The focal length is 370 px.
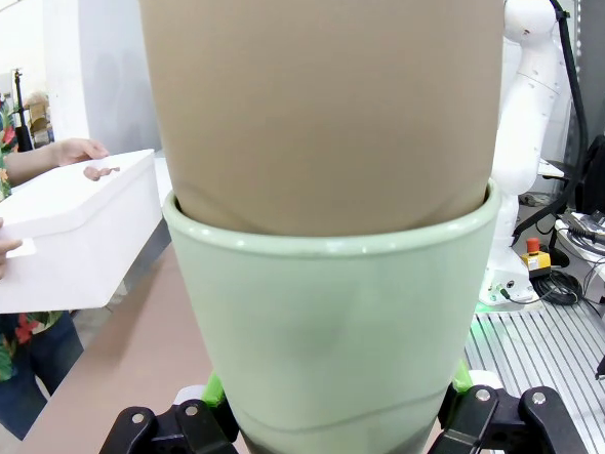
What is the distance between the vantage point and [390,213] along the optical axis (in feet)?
0.206

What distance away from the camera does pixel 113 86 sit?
1.832 metres

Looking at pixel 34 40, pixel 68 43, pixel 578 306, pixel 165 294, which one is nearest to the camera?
pixel 165 294

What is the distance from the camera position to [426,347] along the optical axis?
7.4 centimetres

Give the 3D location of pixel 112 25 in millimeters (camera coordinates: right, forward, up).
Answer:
(-1077, 1709, 1157)

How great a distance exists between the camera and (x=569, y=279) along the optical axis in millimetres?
866

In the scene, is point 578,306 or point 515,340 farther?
point 578,306

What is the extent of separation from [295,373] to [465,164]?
0.175 ft

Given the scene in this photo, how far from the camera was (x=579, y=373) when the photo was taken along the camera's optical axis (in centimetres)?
58.4

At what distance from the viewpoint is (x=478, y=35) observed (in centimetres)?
5.2

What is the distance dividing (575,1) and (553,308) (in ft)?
13.254

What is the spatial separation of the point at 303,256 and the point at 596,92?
4218 millimetres

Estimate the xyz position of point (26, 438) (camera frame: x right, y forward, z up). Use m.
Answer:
(-0.372, 0.340, -0.282)

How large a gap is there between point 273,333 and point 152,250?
2.554 metres

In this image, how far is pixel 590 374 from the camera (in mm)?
574

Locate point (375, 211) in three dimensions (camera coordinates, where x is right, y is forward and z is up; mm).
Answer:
(12, 62, 3)

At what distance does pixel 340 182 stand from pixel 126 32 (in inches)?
94.38

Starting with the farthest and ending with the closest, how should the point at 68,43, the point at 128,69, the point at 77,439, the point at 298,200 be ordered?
the point at 128,69 → the point at 68,43 → the point at 77,439 → the point at 298,200

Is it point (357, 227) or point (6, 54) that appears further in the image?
point (6, 54)

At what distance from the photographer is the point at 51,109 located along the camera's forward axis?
5.294 ft

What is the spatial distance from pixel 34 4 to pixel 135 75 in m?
1.472

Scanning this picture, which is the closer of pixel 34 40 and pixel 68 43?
pixel 68 43

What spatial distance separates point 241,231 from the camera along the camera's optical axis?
0.068 m
